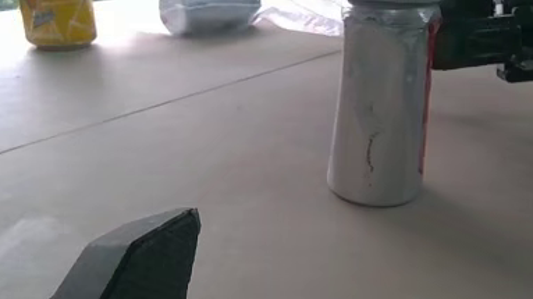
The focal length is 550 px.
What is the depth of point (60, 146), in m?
0.318
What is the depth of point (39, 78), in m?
0.431
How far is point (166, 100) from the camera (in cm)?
40.2
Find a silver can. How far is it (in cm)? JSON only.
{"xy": [391, 21], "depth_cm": 25.2}
